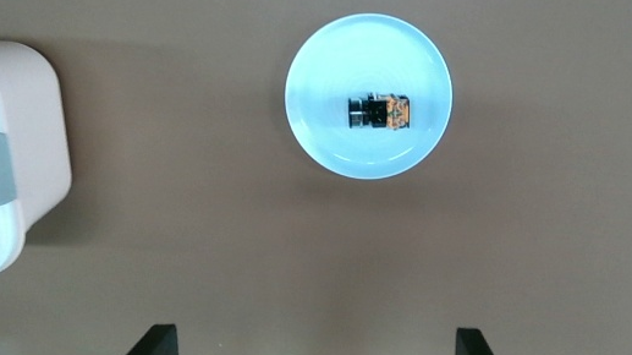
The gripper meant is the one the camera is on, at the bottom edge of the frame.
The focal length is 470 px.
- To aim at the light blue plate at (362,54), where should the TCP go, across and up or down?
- 2.5 centimeters to the right, 14.2 centimeters up
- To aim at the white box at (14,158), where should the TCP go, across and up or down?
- 29.5 centimeters to the left, 3.7 centimeters up
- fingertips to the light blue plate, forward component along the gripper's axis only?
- approximately 38.1 centimeters
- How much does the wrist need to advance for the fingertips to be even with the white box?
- approximately 27.2 centimeters
